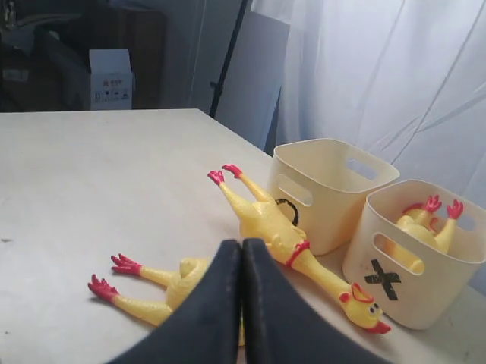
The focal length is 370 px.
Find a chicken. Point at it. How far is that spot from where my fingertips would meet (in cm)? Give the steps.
Where the fingertips would meet: at (239, 265), depth ≈ 12.0 cm
Chicken: at (262, 220), depth ≈ 60.3 cm
Ahead = object depth - fingertip depth = 60.3 - 12.0 = 48.3 cm
Right of the fingertips ≈ 3.4 cm
Down from the fingertips ≈ 5.6 cm
Distance = √(ahead² + right² + down²) = √(48.3² + 3.4² + 5.6²) = 48.7 cm
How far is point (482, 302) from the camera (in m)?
0.658
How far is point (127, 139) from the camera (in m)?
0.918
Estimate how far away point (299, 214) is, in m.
0.639
